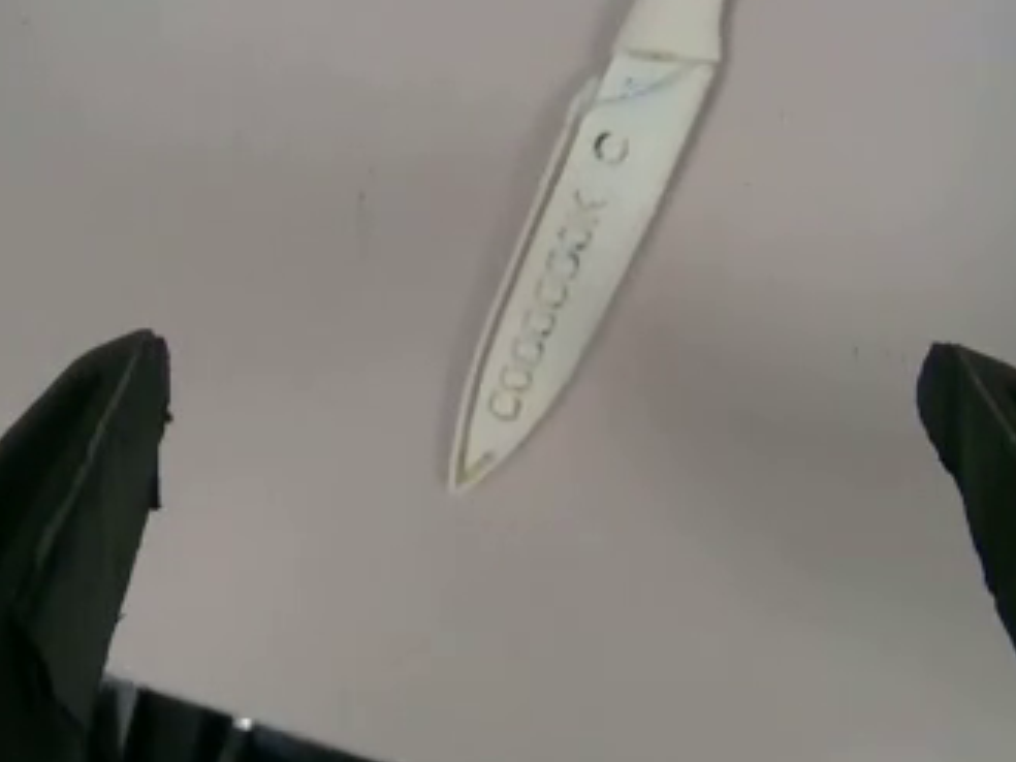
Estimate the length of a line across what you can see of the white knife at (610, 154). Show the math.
True size ≈ 2.9 cm
Opposite edges: (562, 132), (669, 181)
Size in the image = √((669 − 562)² + (181 − 132)²) = 118 px
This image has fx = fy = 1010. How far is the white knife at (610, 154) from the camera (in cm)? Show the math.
Distance = focal length × true size ÷ size in the image = 1010 × 2.9 ÷ 118 = 24.8 cm
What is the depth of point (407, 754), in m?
0.27
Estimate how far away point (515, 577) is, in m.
0.26
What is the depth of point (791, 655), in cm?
24.6
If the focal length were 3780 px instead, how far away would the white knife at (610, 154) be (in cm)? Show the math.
Distance = focal length × true size ÷ size in the image = 3780 × 2.9 ÷ 118 = 92.9 cm
